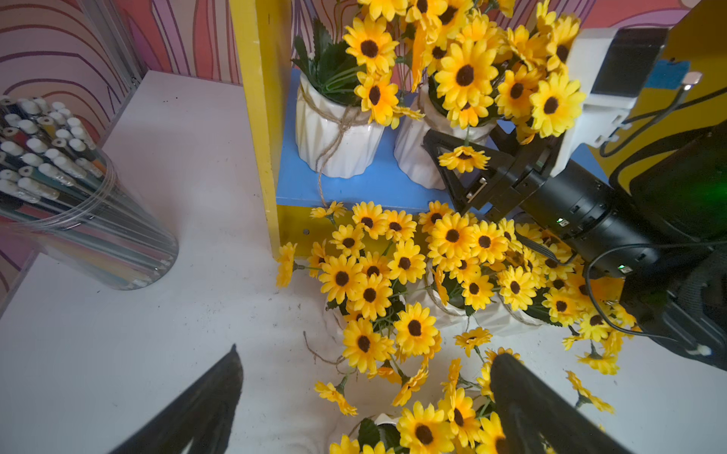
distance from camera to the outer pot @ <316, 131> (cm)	22.8
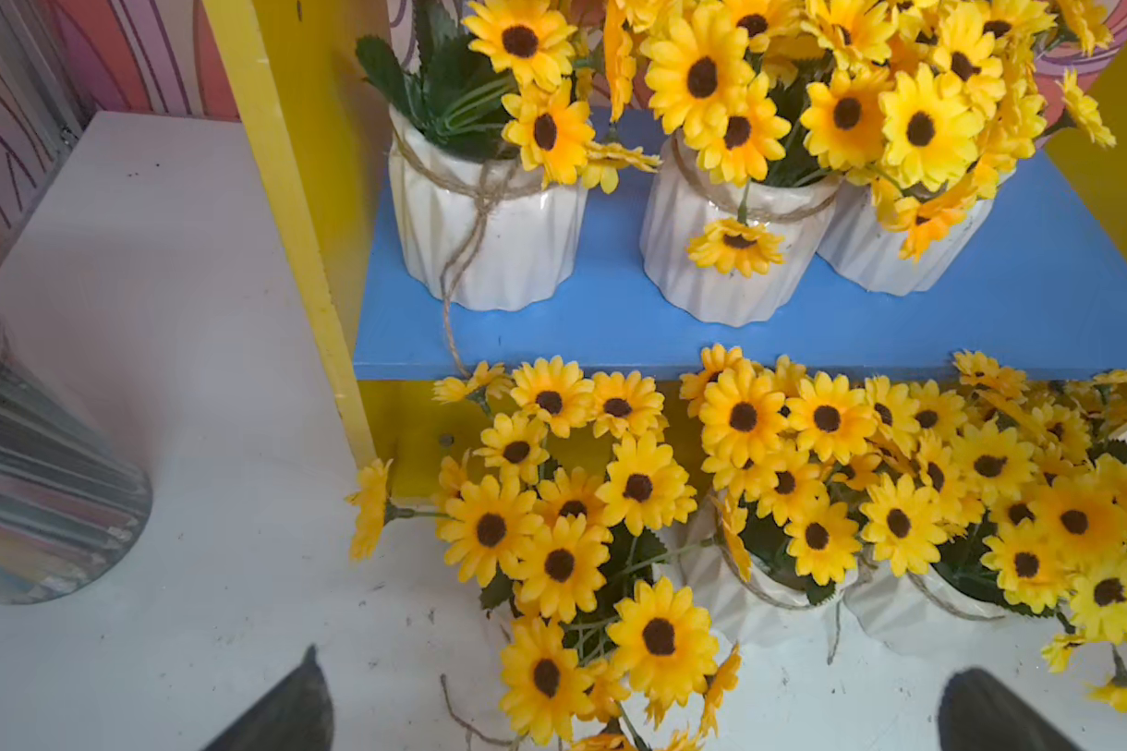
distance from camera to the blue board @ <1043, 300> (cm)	38.3
